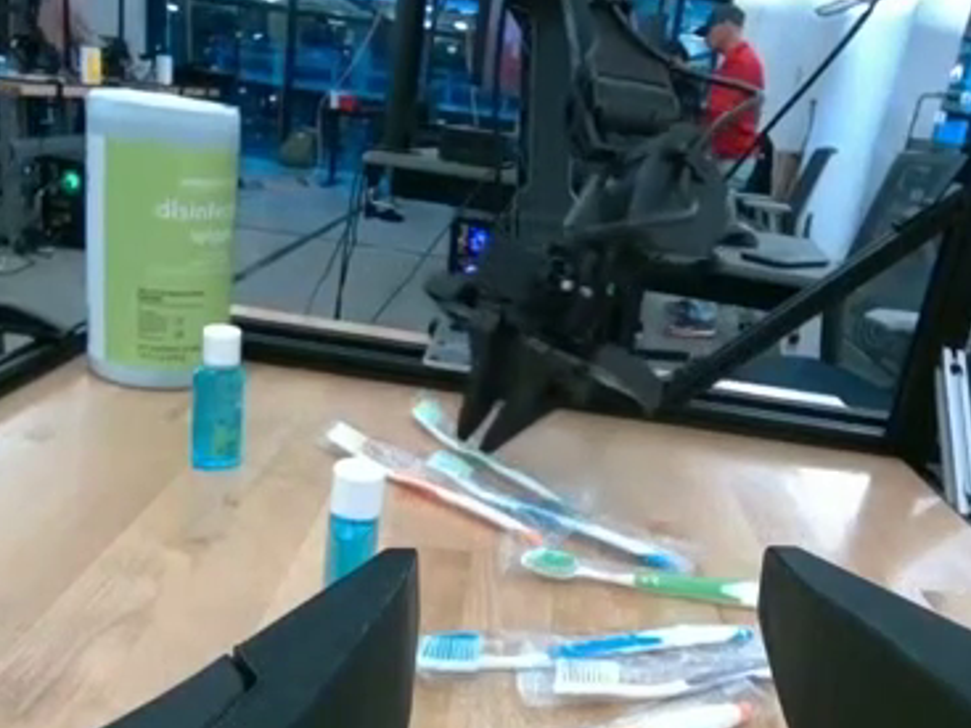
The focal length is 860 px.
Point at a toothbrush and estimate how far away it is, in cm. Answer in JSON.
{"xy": [731, 591], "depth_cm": 48.9}
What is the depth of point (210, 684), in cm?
6.9
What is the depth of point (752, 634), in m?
0.446
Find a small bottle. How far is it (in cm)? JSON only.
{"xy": [215, 430], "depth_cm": 53.9}
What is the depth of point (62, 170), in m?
4.441
